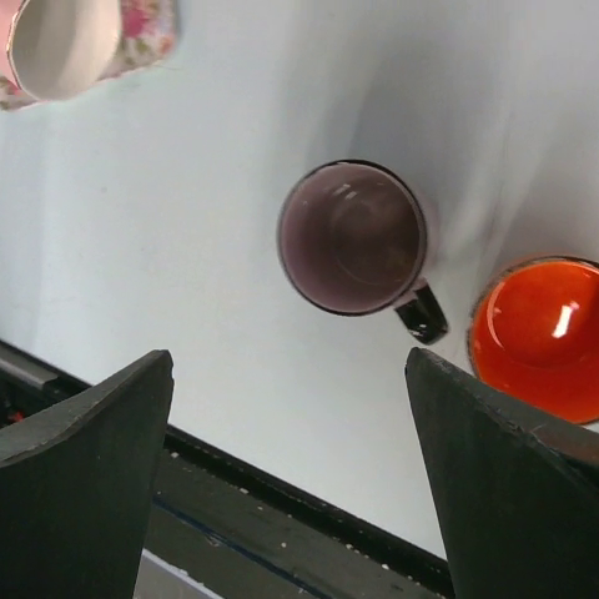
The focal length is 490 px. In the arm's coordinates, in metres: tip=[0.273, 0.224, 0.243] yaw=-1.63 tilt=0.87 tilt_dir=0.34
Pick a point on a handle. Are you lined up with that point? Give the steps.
Handle: pixel (421, 315)
Where the gripper would land if lowered straight down: (397, 307)
Gap right in the picture: about 0.012 m
Gap up in the picture: about -0.004 m
Picture right, in the arm's axes = (cos(yaw), sin(yaw)) = (cos(-1.63), sin(-1.63)) = (-0.059, -0.998)
Picture up, in the arm's axes = (-sin(yaw), cos(yaw)) = (0.998, -0.059)
Move = gap right * picture right + gap up * picture up = 0.012 * (-0.059, -0.998) + (-0.004) * (0.998, -0.059) = (-0.005, -0.012) m
Target = tip + move = (0.273, 0.224) + (-0.005, -0.012) = (0.268, 0.212) m
Length of the move = sqrt((-0.005)^2 + (-0.012)^2) = 0.013 m
Lined up (within 0.02 m)? 0.013 < 0.02, so yes
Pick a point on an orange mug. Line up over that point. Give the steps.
Orange mug: pixel (563, 337)
Where the gripper would land if lowered straight down: (397, 307)
Gap right in the picture: about 0.092 m
Gap up in the picture: about -0.024 m
Picture right, in the arm's axes = (cos(yaw), sin(yaw)) = (cos(-1.63), sin(-1.63)) = (-0.059, -0.998)
Picture up, in the arm's axes = (-sin(yaw), cos(yaw)) = (0.998, -0.059)
Move = gap right * picture right + gap up * picture up = 0.092 * (-0.059, -0.998) + (-0.024) * (0.998, -0.059) = (-0.029, -0.090) m
Target = tip + move = (0.273, 0.224) + (-0.029, -0.090) = (0.244, 0.134) m
Length of the move = sqrt((-0.029)^2 + (-0.090)^2) = 0.095 m
Lined up before moving (within 0.02 m)? 0.095 >= 0.02, so no
